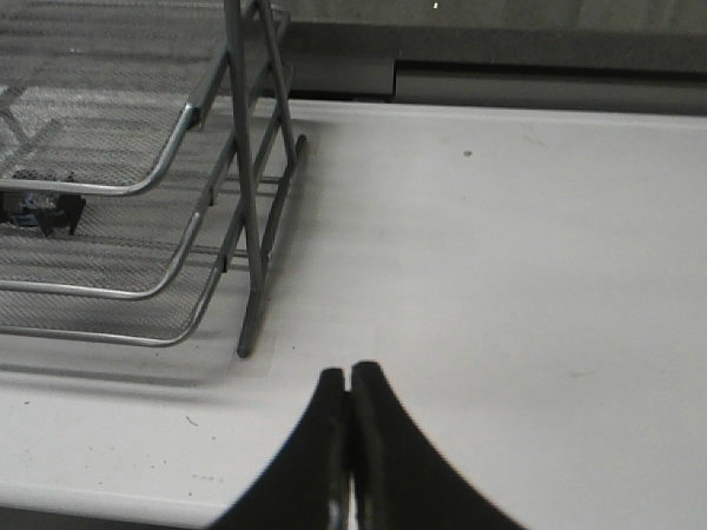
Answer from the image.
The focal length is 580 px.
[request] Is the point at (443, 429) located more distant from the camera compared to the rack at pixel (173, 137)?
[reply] Yes
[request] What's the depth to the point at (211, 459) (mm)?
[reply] Estimated at 379 mm.
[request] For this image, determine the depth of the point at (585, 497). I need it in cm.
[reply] The point at (585, 497) sits about 36.2 cm away.
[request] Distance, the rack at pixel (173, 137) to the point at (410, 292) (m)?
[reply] That's roughly 0.236 m.
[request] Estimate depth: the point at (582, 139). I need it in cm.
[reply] Its depth is about 62.4 cm.
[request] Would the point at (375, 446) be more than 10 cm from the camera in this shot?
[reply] No
